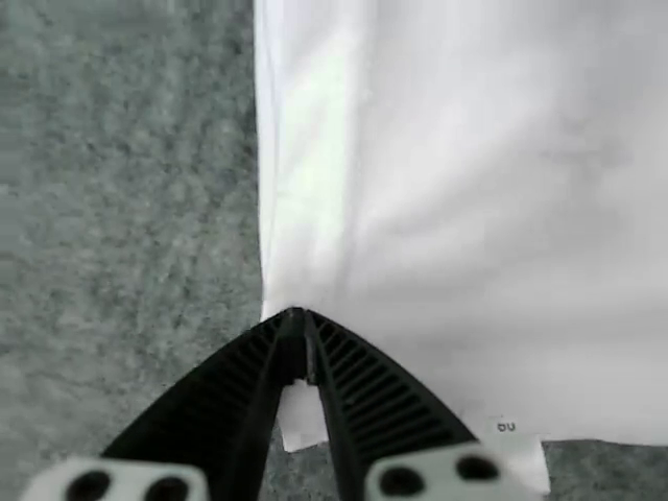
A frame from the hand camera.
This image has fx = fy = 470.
[request] Report the depth value at point x=624, y=137. Measure in millimetres. Number only.
[reply] 113
[request] Estimate how far point x=319, y=140 lies from point x=339, y=156 in the physical scene. Measure in millimetres. Number only.
[reply] 6
[request] Find the distance between point x=94, y=124 and the camera. Measure in millimetres. Number only.
[reply] 113
[request] At what distance from the camera does point x=319, y=140 appear? Measure in millimetres. Number only.
[reply] 114
[request] what depth is point x=69, y=408 at
Measure in millimetres. Number only.
[reply] 135
[request] how far is point x=94, y=124 from point x=233, y=313 in real life
Measure in millimetres. Number only.
[reply] 57
